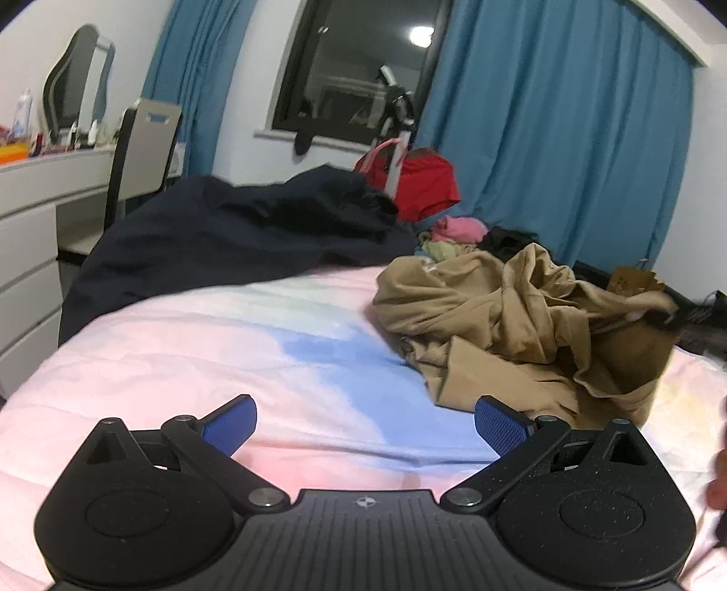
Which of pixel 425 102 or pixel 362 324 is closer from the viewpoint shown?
pixel 362 324

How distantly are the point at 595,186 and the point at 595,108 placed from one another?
44.7 centimetres

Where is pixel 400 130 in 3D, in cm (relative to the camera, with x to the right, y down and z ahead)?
(10.0, -59.7, 97.1)

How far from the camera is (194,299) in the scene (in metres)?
0.344

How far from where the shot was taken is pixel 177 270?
1.151ft

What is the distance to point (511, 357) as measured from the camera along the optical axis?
1.071ft

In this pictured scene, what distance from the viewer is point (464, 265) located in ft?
1.341

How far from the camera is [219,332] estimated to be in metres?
0.307

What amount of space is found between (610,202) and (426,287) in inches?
69.46

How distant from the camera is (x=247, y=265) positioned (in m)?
0.399

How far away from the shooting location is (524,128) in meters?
1.319

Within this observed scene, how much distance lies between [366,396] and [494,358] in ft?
0.430

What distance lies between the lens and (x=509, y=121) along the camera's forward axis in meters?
1.324

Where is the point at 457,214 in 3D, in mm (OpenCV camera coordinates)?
(400, -459, 1449)

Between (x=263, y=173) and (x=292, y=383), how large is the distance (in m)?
1.655

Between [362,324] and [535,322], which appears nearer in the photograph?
[535,322]

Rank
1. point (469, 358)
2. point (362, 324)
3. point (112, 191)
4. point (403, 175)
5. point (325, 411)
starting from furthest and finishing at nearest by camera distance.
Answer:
1. point (403, 175)
2. point (112, 191)
3. point (362, 324)
4. point (469, 358)
5. point (325, 411)

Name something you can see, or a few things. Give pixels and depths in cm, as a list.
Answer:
- bed (227,346): 29.6 cm
